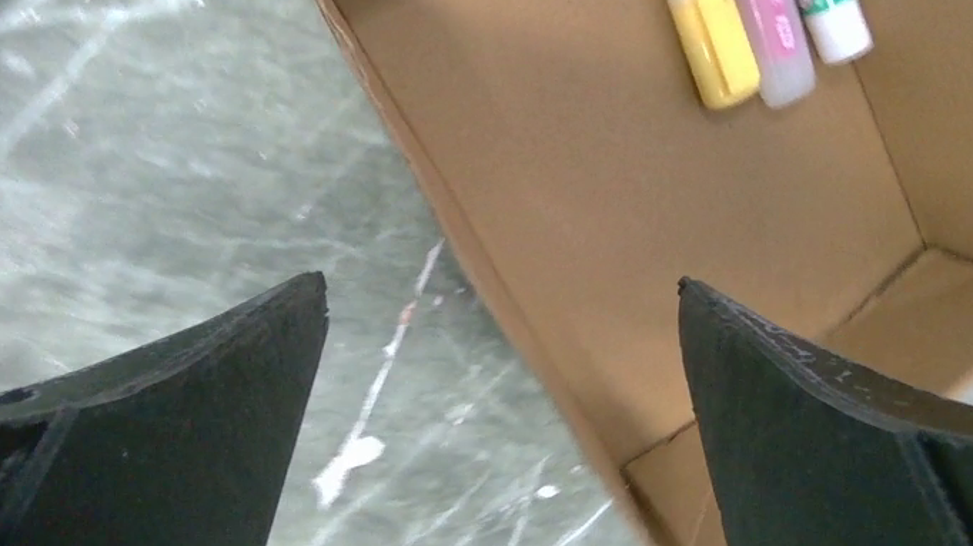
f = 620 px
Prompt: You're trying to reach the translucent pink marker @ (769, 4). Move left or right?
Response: right

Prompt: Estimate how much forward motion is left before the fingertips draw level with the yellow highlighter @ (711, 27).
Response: 116 mm

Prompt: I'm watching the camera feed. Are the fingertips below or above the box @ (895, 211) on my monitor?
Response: below

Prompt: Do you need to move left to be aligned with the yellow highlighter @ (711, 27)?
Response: no

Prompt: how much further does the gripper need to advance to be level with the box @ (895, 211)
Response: 98 mm

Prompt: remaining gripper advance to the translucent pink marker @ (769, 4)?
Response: 126 mm

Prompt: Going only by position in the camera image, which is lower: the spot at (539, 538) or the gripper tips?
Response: the spot at (539, 538)

